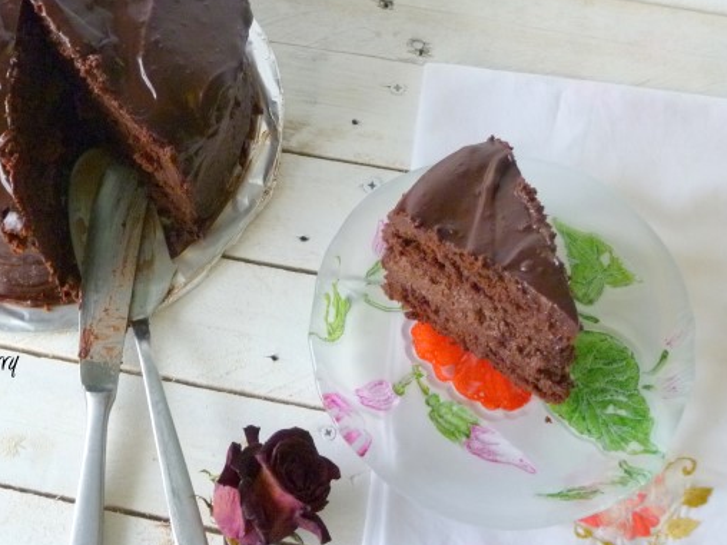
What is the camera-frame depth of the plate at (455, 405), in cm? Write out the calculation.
Opposite edges: (309, 343), (693, 343)
Physical size parallel to the image plane: about 20.9 cm
Apparent size = 693 - 309 = 384 px
Focal length: about 1030 px
Distance from the camera = focal length * physical size / apparent size = 1030 * 20.9 / 384 = 56.1 cm
